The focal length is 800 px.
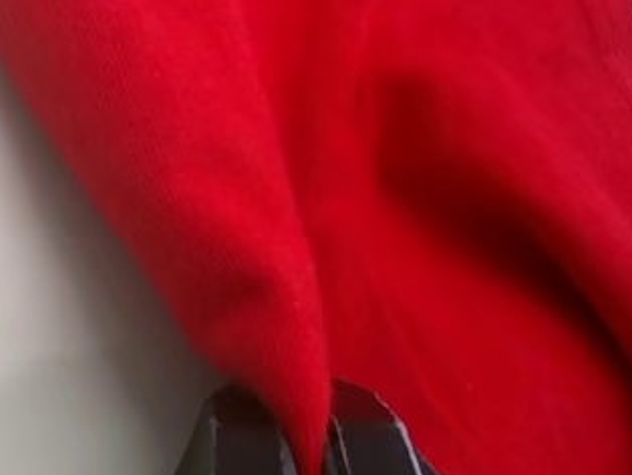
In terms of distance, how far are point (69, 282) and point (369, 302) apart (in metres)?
0.039

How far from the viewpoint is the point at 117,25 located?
8.7 centimetres

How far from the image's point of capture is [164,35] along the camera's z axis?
9.0 cm

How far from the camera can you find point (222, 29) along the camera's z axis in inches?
3.88

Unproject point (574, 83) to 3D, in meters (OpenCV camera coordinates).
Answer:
(0.049, -0.029, 0.166)

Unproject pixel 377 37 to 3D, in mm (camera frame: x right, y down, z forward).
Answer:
(9, -32, 136)

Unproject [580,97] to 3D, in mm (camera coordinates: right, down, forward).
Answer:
(50, -26, 164)

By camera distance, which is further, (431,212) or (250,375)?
(431,212)

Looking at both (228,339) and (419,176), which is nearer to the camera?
(228,339)

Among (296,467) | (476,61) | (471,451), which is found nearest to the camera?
(296,467)

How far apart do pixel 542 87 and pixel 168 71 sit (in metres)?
0.092

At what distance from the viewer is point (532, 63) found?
0.526 ft

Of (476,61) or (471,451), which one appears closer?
(471,451)

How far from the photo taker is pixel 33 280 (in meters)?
0.089

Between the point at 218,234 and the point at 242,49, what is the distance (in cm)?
3.0

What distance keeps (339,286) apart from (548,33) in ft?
0.302

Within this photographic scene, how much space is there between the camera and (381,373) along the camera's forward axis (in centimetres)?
10.1

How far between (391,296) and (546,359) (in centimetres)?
2.6

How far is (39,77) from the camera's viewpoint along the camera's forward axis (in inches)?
3.40

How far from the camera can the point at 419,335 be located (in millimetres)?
108

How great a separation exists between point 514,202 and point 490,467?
1.60 inches

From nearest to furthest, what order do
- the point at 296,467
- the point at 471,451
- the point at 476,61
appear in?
1. the point at 296,467
2. the point at 471,451
3. the point at 476,61

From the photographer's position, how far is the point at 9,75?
9.9 cm
